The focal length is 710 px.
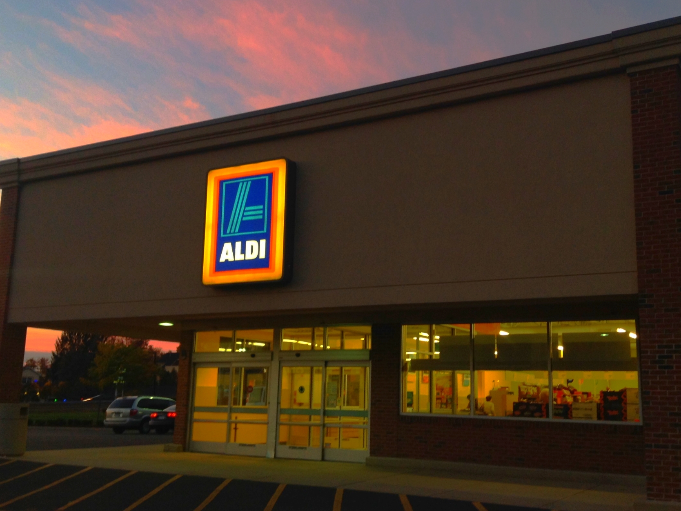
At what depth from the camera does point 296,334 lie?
18.6m

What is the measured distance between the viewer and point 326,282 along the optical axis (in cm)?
1470

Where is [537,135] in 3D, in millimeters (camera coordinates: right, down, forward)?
(3575, -2171, 12809)

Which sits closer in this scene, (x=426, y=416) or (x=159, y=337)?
(x=426, y=416)

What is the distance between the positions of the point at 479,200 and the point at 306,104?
470 cm

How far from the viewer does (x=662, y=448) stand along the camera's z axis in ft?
35.0

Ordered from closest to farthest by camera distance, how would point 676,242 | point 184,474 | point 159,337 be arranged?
point 676,242
point 184,474
point 159,337

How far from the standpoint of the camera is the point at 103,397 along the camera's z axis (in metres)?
76.4

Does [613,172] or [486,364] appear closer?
[613,172]

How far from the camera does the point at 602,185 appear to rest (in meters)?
12.0

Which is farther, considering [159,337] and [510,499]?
[159,337]

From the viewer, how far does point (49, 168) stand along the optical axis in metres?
19.3

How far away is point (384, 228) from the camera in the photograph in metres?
14.2

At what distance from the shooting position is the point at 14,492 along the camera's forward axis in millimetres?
13755

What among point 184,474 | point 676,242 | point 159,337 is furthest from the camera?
point 159,337

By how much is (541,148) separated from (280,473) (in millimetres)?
8389

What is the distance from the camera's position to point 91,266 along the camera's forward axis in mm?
18050

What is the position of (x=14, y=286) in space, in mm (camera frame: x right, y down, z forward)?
(-8654, 826, 19316)

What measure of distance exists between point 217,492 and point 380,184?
6.60 meters

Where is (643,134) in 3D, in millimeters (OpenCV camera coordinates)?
(5038, -2016, 11666)

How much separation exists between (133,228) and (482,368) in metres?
8.95

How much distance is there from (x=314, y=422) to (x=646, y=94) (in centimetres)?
1069

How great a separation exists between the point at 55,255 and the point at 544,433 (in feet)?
42.3
